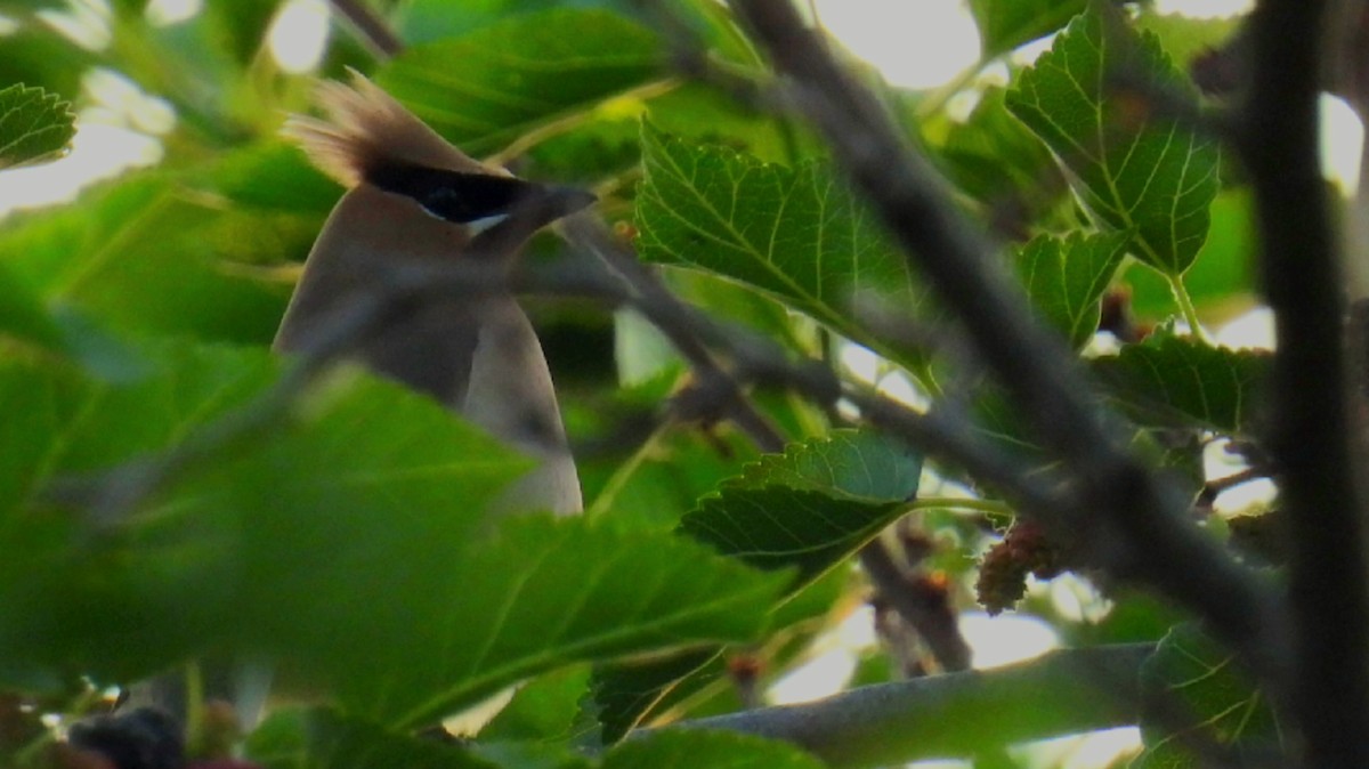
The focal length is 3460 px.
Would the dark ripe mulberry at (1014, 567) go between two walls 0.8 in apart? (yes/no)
Yes.
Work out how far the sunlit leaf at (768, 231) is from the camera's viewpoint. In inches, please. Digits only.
20.7
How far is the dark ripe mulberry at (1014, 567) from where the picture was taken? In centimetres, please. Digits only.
53.7
